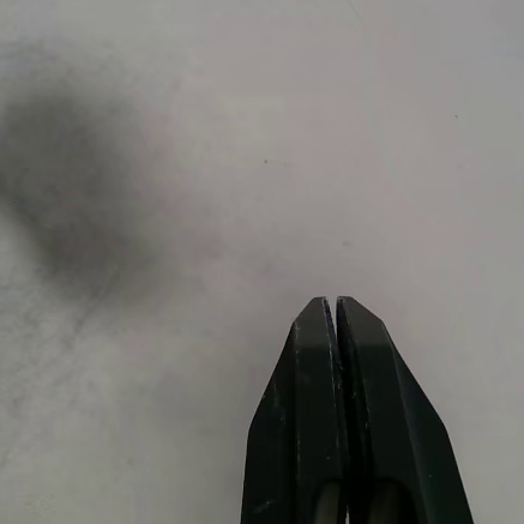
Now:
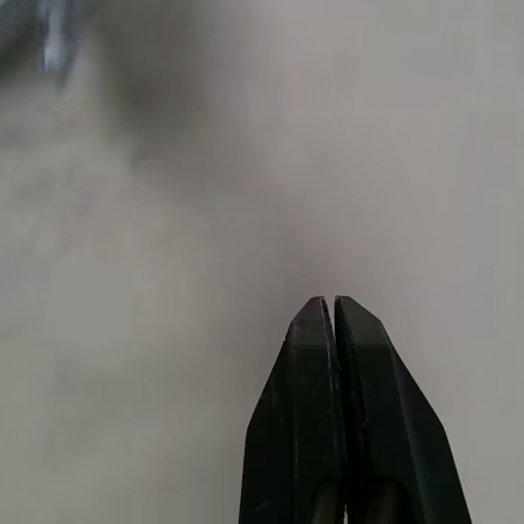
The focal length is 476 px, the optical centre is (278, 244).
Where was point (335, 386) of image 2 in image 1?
on the gripper
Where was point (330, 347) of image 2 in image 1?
on the gripper
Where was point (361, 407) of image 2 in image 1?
on the gripper
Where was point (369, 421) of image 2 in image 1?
on the gripper
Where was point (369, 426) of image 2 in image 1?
on the gripper
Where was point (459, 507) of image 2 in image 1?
on the gripper
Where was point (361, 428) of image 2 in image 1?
on the gripper
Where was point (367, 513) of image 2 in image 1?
on the gripper
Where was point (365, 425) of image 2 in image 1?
on the gripper
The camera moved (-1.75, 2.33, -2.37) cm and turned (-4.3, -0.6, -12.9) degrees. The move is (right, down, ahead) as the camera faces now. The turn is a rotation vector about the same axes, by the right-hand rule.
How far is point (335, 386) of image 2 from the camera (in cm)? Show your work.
Same point in image 1: it moves with the camera, so can't triangulate
Estimated depth ≈ 7.3 cm
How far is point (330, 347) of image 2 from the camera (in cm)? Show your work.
Same point in image 1: it moves with the camera, so can't triangulate
Estimated depth ≈ 8.0 cm
